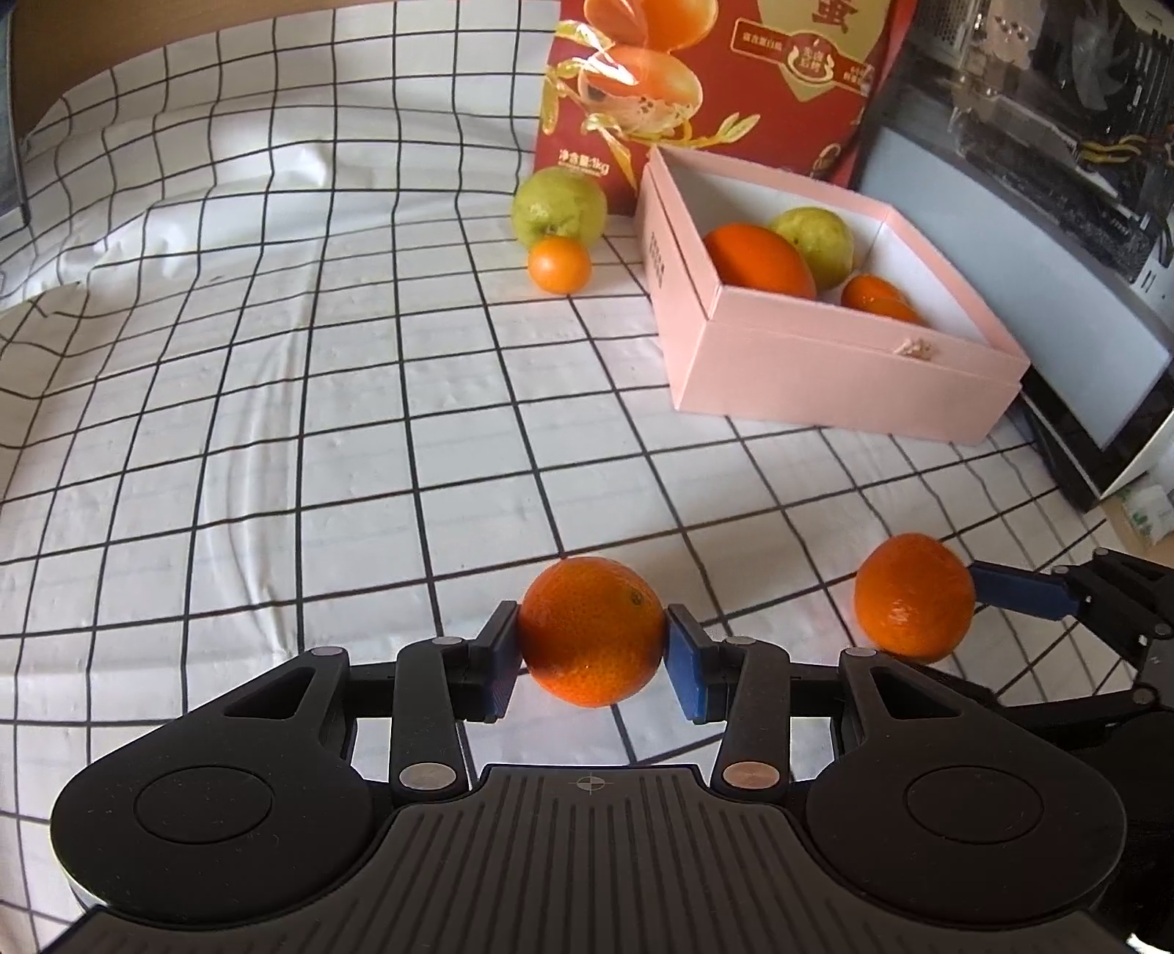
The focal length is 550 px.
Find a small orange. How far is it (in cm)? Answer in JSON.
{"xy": [560, 266], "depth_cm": 27.6}
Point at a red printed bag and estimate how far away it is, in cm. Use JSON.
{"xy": [705, 81], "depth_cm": 28.6}
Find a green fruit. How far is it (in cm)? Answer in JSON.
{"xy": [819, 243], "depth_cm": 29.9}
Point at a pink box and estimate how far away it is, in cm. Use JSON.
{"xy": [844, 368], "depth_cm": 22.3}
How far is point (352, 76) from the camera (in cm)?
30.0
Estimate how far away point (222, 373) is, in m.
0.23
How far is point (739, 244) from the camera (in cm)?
22.6
